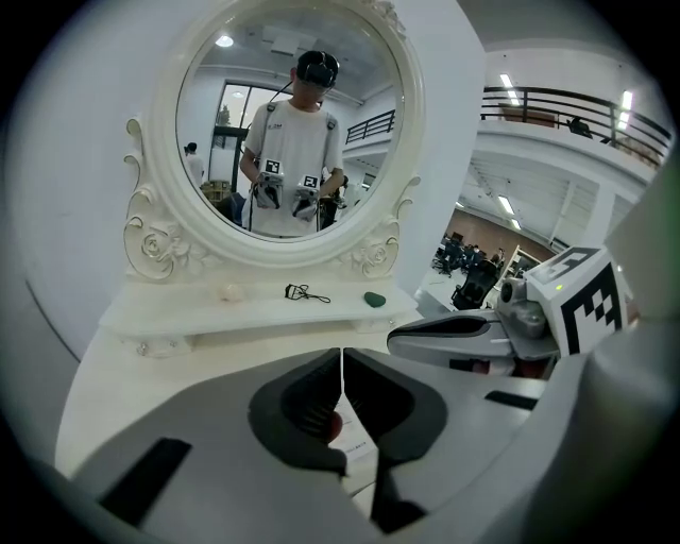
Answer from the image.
point [456, 278] depth: 408.4 centimetres
point [282, 343] compared to point [469, 250], nearer: point [282, 343]
distance from point [408, 129] to point [456, 278]: 500.8 centimetres
which farther point [437, 308] or point [429, 171]: point [437, 308]
viewer distance to point [408, 129]: 28.9 centimetres
